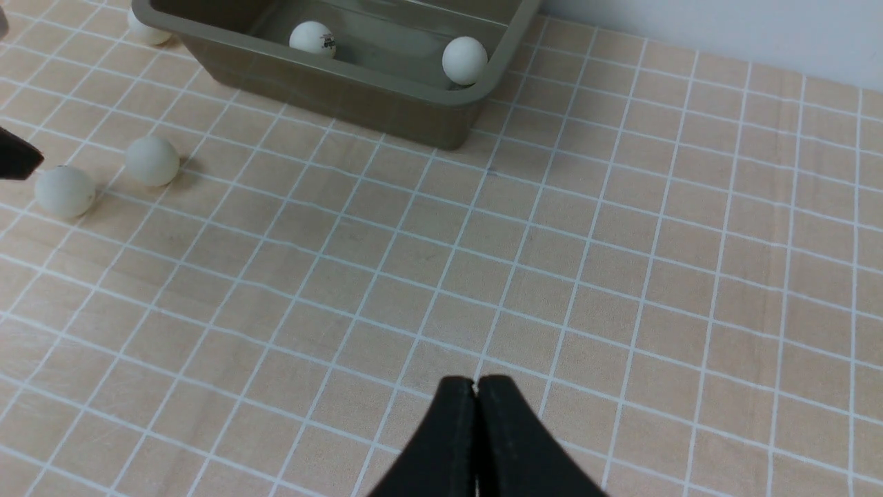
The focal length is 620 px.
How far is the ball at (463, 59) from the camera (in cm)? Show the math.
Real size ≈ 4.0 cm
Edge pixels: (452, 81), (475, 39)
Apparent size = √((475 - 452)² + (81 - 39)²) = 48 px
Depth = focal length × real size / apparent size = 620 × 4.0 / 48 = 51.7 cm
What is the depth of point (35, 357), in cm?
43.4
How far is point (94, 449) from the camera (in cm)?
40.1
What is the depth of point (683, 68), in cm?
57.2
